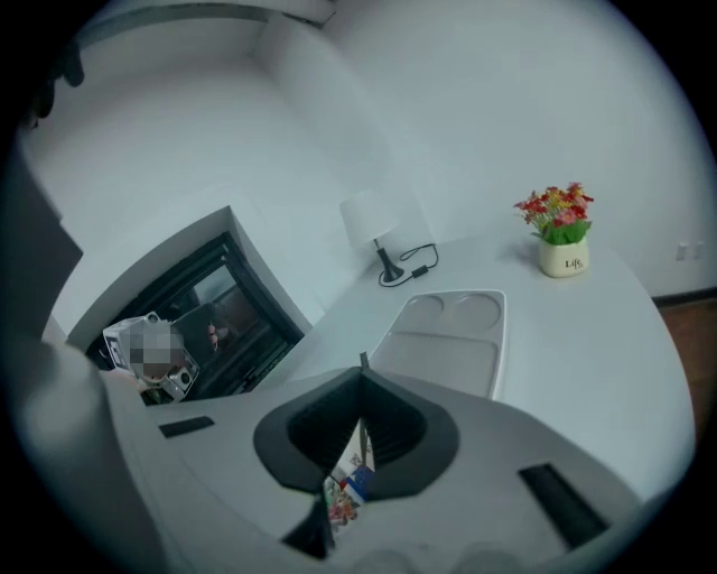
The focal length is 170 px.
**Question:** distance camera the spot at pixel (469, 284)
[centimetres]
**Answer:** Its depth is about 42.3 centimeters.

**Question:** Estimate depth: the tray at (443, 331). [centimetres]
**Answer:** Roughly 24.8 centimeters.

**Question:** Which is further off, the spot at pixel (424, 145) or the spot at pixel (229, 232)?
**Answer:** the spot at pixel (229, 232)

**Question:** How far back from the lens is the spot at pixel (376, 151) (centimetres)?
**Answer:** Looks like 68.0 centimeters.

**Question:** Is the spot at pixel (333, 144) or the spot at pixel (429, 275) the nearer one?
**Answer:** The spot at pixel (429, 275) is closest.

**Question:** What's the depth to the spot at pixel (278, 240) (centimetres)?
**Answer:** Somewhere near 66.4 centimeters.

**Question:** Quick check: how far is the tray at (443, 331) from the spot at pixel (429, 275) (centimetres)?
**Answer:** About 36.9 centimeters.

